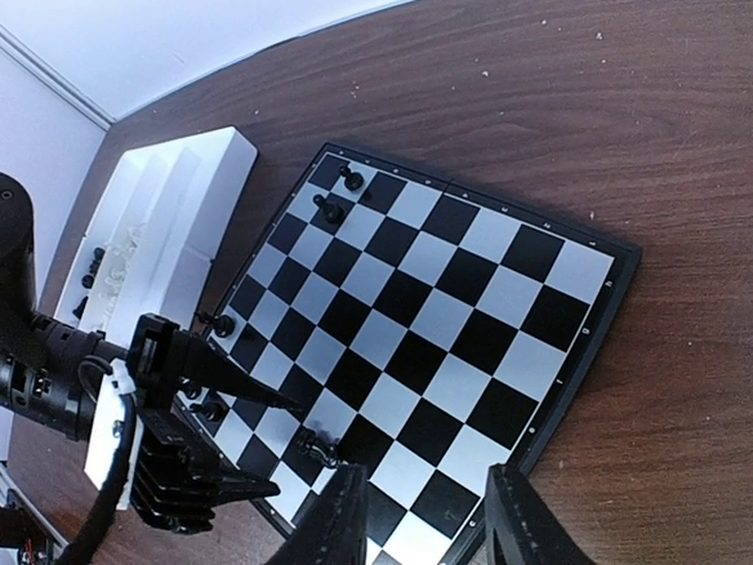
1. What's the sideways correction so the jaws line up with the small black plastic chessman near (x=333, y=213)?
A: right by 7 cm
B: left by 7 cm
B
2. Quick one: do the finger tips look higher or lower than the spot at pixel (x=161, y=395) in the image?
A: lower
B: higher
A
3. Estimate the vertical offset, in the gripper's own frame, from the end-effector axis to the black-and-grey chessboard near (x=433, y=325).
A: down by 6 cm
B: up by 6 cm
A
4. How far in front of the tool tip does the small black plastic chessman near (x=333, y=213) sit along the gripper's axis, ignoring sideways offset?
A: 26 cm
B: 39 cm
A
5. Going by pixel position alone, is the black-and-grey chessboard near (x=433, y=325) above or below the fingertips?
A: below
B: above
B
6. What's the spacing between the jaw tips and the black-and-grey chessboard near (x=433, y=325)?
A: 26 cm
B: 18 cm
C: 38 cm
B
